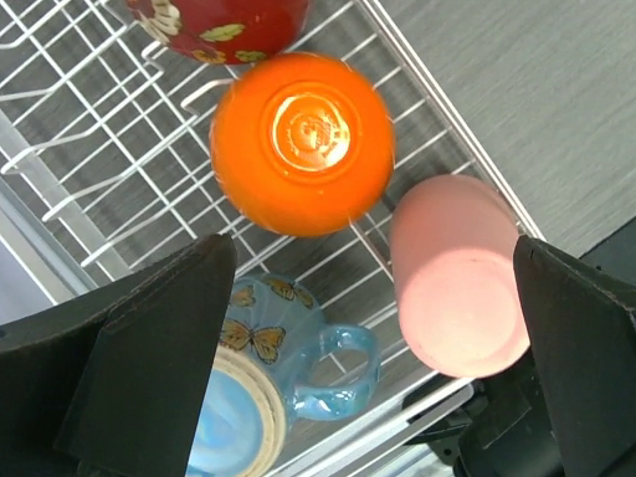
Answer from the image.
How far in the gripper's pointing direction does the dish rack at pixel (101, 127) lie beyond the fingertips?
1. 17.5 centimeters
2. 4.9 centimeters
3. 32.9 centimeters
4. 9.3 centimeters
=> 1
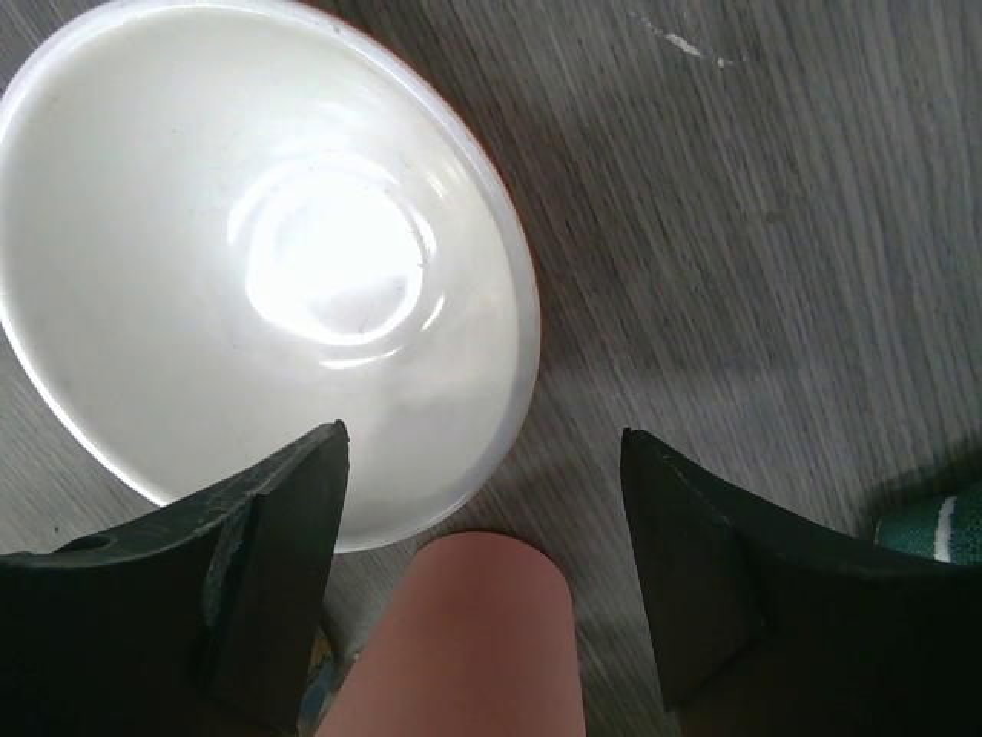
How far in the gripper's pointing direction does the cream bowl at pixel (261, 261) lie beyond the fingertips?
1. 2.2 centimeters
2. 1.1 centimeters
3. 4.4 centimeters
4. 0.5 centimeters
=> 3
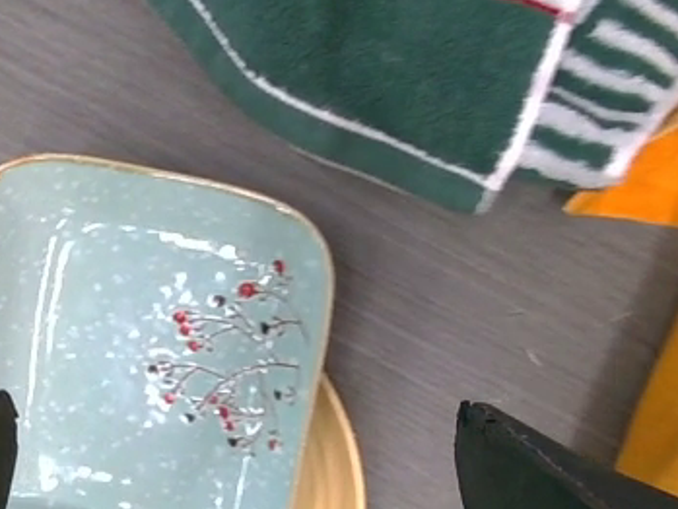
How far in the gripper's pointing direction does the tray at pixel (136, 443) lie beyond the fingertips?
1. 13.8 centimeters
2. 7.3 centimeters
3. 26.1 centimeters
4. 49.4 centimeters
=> 2
